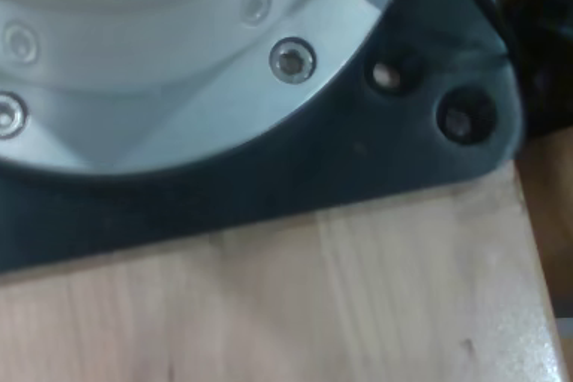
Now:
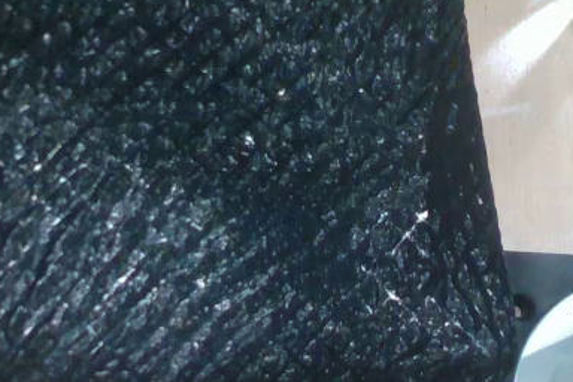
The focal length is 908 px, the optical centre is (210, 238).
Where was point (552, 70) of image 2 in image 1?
out of view
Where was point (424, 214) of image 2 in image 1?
out of view
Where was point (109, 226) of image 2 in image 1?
out of view
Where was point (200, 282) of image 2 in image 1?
out of view
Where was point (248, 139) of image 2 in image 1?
out of view
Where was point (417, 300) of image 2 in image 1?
out of view
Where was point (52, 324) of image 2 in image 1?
out of view
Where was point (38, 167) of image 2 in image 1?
out of view
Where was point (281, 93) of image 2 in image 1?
out of view
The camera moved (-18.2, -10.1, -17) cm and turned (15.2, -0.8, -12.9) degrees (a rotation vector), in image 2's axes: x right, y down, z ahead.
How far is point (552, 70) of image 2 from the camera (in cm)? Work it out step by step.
In image 1: out of view, so can't triangulate
Depth ~ 42.0 cm
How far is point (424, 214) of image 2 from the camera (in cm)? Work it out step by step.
In image 1: out of view, so can't triangulate
Depth ~ 28.3 cm
